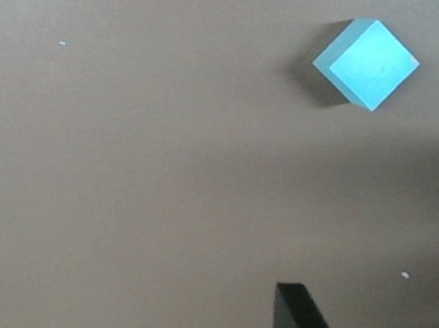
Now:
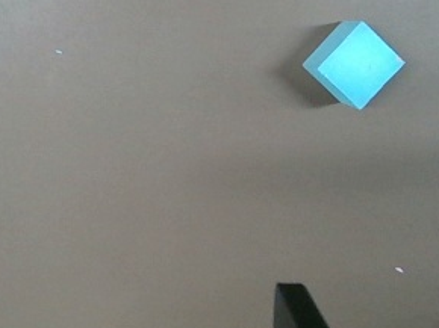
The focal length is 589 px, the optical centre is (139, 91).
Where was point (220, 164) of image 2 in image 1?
[225, 162]
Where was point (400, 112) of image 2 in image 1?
[412, 114]
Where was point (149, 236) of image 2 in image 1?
[150, 234]
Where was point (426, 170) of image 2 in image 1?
[436, 173]
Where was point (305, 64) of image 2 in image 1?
[315, 62]
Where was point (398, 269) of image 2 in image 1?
[404, 274]
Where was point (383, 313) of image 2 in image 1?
[387, 318]
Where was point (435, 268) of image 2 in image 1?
out of view
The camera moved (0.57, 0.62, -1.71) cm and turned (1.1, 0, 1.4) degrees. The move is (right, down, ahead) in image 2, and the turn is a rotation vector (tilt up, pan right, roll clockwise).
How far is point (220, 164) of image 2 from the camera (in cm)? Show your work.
Match in image 1: (225, 162)
Lens distortion: small
Without the rotation = (225, 162) rotated by (-1.1, 0, -1.4) degrees = (227, 171)
Parallax in x = 227 - 220 = 7 px, too small to triangulate
Depth by eye ≈ 62.3 cm
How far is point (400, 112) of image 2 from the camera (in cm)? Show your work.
Match in image 1: (412, 114)
Lens distortion: small
Without the rotation = (412, 114) rotated by (-1.1, 0, -1.4) degrees = (413, 119)
Parallax in x = 413 - 400 = 13 px
Pixels from centre = 413 - 139 = 274 px
Depth = (focal length × move right - pixels from centre × move ahead) / parallax = (589 × 0.57 - 274 × (-1.71)) / 13 = (335.73 - (-468.54)) / 13 = 804.27 / 13 = 61.9 cm
